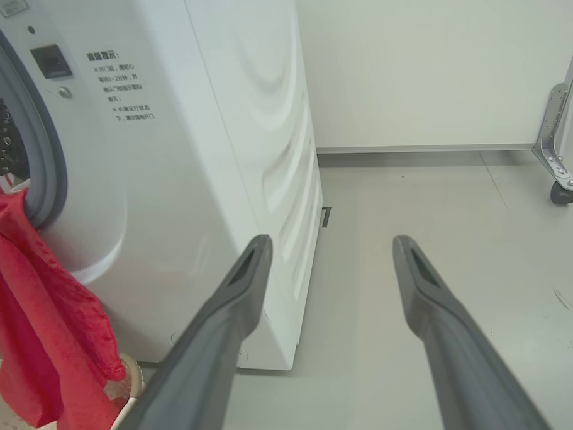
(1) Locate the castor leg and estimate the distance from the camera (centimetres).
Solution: (551,128), 72.1 centimetres
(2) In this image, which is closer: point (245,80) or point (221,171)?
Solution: Point (221,171)
